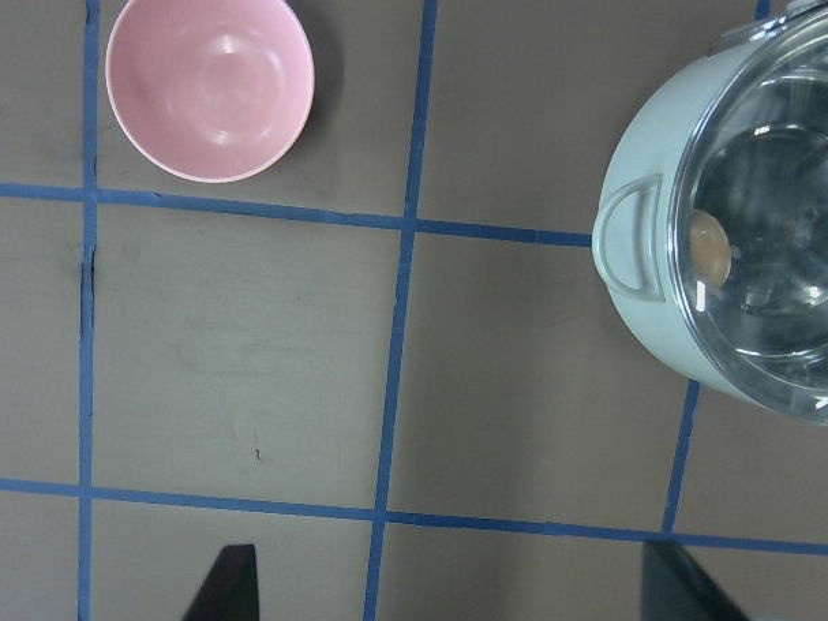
[request] Does the robot need to move its hand up or down, as its camera sees things, to point at the pink bowl at (208, 75)? Reply in plain English.
[reply] Go up to aim at the pink bowl at (208, 75).
[request] Is the lid at (750, 190) within a radius of 200 mm around the gripper fingertips?
[reply] no
[request] Tell me whether the pink bowl at (208, 75) is left or right of the end effector. Reply in plain English.
[reply] Left.
[request] If the gripper moves 200 mm in the direction it points, is it still short of the pink bowl at (208, 75), or not?
[reply] yes
